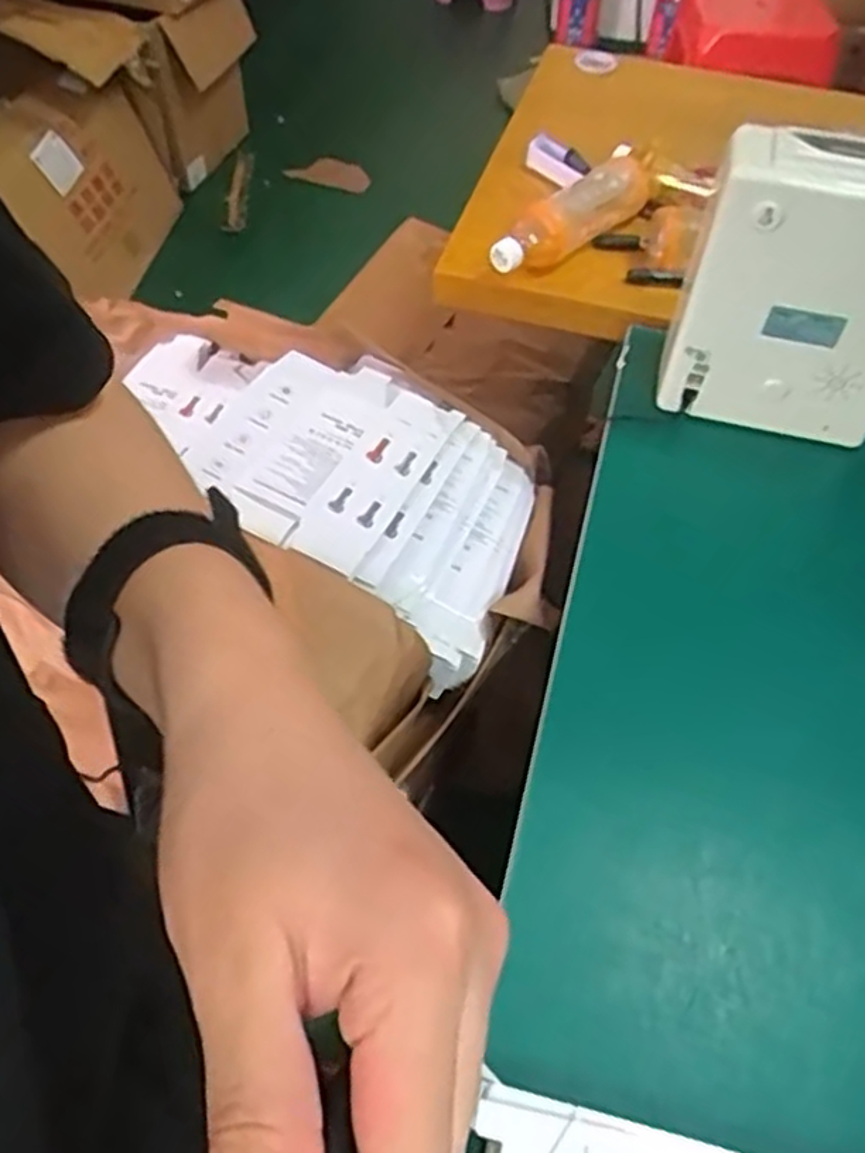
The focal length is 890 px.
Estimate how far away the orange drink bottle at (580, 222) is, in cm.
95.4
